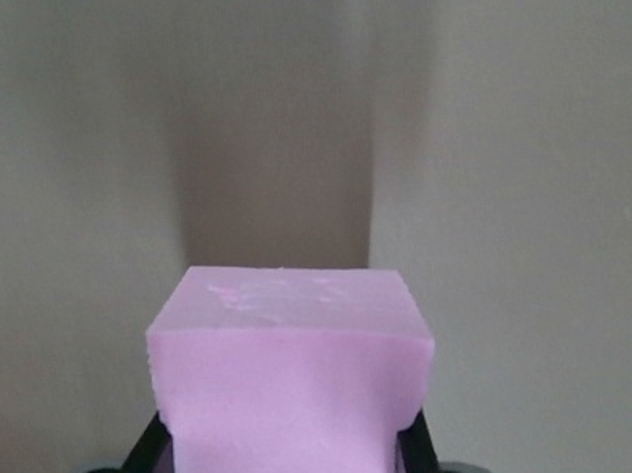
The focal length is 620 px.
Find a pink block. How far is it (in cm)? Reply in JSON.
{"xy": [290, 371], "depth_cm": 13.5}
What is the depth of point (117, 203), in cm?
21.7
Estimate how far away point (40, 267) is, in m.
0.222
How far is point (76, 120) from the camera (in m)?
0.209
